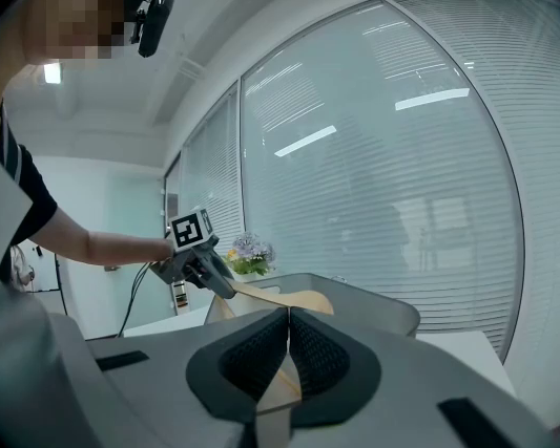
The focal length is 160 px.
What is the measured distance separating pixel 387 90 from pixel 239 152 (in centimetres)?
79.2

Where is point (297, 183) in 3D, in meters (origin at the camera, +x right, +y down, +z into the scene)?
(0.072, -0.168, 0.634)

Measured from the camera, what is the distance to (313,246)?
0.586 meters

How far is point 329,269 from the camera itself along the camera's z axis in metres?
0.545

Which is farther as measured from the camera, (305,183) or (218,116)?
(218,116)

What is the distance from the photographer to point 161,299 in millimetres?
1880

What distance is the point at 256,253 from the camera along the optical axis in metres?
0.497

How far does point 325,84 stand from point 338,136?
0.971 feet

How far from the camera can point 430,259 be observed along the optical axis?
0.341m

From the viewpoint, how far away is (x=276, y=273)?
2.282ft

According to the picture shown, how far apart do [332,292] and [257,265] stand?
0.263 metres

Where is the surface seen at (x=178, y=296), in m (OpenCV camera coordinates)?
(-1.589, 1.109, 2.114)

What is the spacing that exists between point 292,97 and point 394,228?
748 millimetres

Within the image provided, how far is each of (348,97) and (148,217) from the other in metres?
2.676

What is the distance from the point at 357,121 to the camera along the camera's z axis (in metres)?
0.476

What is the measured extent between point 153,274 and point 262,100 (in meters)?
2.469

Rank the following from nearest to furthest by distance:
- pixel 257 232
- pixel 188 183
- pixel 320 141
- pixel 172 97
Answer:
pixel 320 141, pixel 257 232, pixel 188 183, pixel 172 97

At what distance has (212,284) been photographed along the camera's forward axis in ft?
0.946

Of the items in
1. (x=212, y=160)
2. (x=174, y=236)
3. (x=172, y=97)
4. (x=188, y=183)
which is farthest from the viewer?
(x=172, y=97)

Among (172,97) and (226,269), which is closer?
(226,269)

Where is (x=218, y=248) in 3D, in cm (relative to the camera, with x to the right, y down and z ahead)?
(-41.5, 16.0, 102.3)

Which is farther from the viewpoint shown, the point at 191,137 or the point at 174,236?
the point at 191,137

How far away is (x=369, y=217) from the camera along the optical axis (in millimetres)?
462
